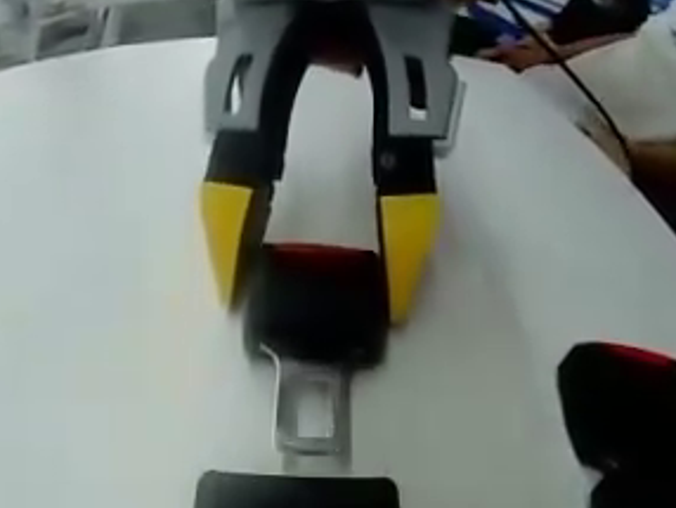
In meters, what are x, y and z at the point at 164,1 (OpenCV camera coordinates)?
(-0.601, -1.015, 1.666)

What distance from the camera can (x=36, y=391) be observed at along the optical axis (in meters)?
0.157

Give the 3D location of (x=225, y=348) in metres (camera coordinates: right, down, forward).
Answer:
(-0.042, 0.035, 0.182)

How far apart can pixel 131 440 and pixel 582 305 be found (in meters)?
0.212

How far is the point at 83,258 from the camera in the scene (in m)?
0.219

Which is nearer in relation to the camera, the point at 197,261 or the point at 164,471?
the point at 164,471

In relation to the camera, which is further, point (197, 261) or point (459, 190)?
point (459, 190)

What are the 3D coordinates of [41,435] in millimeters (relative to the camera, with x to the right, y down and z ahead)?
(-103, 58, 142)

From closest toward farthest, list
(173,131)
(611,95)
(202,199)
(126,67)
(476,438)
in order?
1. (476,438)
2. (202,199)
3. (173,131)
4. (126,67)
5. (611,95)

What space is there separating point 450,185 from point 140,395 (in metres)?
0.218

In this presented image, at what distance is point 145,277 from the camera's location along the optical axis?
210 millimetres

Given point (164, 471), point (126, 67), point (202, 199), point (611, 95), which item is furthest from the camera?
point (611, 95)

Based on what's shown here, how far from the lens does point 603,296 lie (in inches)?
9.41

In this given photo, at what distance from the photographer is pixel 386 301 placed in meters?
0.187

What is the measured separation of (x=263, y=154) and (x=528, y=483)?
15.5cm

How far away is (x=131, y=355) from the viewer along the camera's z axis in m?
0.174

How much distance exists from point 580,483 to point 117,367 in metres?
0.176

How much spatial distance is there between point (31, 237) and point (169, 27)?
6.010 feet

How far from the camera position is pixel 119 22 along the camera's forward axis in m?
1.619

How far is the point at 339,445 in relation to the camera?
0.151 m

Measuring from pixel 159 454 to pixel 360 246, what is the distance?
13.6cm

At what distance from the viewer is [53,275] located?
20.9 centimetres

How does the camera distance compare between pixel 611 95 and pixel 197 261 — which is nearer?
pixel 197 261
